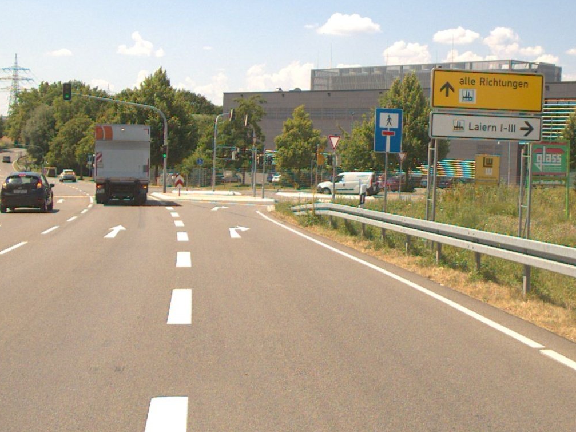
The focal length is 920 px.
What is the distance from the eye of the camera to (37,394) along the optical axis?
655cm

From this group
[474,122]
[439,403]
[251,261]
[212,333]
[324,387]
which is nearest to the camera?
[439,403]

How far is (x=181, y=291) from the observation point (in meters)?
12.3

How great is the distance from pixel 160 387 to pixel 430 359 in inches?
93.0

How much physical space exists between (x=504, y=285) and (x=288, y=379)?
6.53 metres

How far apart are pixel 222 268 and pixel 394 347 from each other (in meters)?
7.29

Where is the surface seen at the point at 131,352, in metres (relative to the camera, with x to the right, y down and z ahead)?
(-1.36, 1.13, 8.12)

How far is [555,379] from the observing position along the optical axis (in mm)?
7136

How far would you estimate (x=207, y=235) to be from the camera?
23642mm

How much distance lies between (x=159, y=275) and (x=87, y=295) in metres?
2.42

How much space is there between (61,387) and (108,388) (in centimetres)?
34

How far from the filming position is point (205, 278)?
13.9 meters

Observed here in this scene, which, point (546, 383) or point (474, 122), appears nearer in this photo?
point (546, 383)

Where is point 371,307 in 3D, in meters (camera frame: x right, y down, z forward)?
(0.99, 1.03, 10.91)

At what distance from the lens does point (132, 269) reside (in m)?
15.0

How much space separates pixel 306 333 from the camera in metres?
9.05

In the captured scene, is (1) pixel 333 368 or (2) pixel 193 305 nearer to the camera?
(1) pixel 333 368

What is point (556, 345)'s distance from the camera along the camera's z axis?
28.0 ft

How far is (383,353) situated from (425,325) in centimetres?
163

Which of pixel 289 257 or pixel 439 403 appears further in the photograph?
pixel 289 257

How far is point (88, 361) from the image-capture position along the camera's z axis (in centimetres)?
775

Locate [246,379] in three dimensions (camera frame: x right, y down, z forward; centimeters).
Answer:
(-32, 119, 715)

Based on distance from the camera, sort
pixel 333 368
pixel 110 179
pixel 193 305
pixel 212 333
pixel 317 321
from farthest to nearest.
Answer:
pixel 110 179 → pixel 193 305 → pixel 317 321 → pixel 212 333 → pixel 333 368
